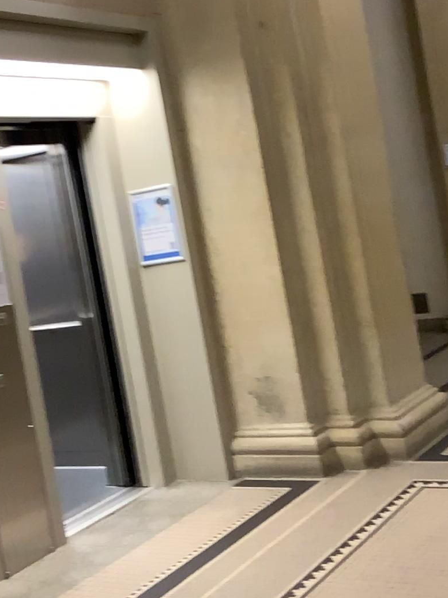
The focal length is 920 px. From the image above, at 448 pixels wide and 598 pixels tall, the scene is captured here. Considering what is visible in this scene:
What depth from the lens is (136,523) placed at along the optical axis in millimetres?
4798

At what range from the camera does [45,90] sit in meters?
4.84

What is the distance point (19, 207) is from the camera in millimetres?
4768

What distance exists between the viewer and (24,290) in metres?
4.79

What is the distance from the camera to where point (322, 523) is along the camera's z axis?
169 inches

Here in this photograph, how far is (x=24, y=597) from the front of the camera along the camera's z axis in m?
4.14
